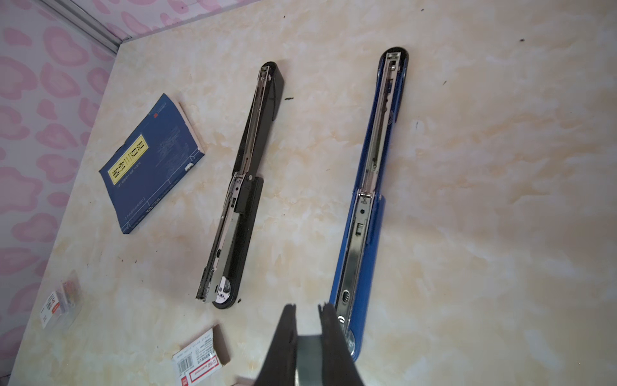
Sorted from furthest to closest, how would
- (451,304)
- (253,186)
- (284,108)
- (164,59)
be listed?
(164,59) > (284,108) > (253,186) > (451,304)

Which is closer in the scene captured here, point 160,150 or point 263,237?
point 263,237

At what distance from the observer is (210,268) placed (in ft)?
0.786

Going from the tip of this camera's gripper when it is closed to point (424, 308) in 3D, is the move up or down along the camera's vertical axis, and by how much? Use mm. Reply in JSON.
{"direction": "down", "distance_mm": 43}

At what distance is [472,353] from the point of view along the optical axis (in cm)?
16.9

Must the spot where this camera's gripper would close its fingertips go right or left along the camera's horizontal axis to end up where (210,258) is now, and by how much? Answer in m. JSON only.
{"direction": "left", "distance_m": 0.106}

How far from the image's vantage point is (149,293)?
309 mm

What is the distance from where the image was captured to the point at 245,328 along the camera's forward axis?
9.64 inches

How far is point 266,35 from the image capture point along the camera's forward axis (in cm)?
33.0

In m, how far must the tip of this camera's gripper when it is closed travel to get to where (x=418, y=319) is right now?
0.144

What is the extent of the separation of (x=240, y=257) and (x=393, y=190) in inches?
7.38

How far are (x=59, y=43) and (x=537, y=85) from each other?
83.2 centimetres

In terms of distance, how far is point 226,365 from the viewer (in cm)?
24.4

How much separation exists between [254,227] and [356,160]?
14.3 cm

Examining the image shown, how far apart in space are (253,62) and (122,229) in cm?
32.3

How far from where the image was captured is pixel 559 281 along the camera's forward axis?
0.521ft

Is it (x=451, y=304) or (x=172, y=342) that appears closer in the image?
(x=451, y=304)

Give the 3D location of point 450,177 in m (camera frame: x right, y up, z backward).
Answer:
(0.133, 0.014, -0.200)

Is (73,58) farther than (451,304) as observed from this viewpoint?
Yes

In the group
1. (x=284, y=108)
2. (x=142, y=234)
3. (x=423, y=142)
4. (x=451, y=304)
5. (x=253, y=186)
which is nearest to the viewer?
(x=451, y=304)

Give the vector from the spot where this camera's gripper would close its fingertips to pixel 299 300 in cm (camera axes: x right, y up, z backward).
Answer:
(-0.7, -5.5, -13.4)

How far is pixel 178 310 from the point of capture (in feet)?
0.933

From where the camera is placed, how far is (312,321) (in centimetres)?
21.9

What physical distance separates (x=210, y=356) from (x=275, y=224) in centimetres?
15.3

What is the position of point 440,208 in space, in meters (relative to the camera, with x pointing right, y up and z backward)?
(0.122, -0.013, -0.197)

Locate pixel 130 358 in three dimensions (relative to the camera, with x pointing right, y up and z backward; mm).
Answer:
(-243, -213, -298)

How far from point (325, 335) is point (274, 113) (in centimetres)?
26.0
